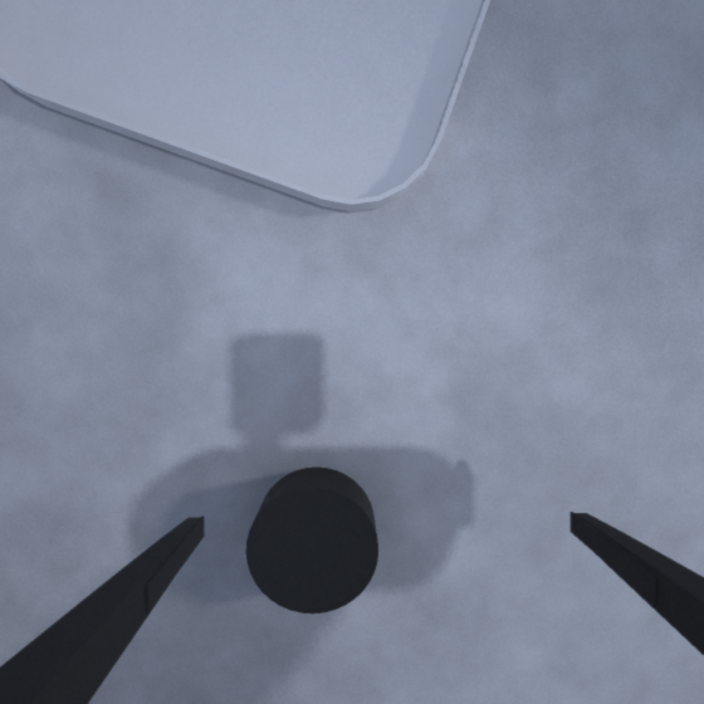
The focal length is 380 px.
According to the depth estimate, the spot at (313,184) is 0.167 metres from the camera.
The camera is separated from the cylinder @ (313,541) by 0.161 metres.
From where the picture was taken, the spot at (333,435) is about 0.180 metres away.
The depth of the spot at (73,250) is 0.171 metres.
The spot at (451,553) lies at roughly 0.186 metres from the camera.
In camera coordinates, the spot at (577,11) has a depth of 0.166 metres.
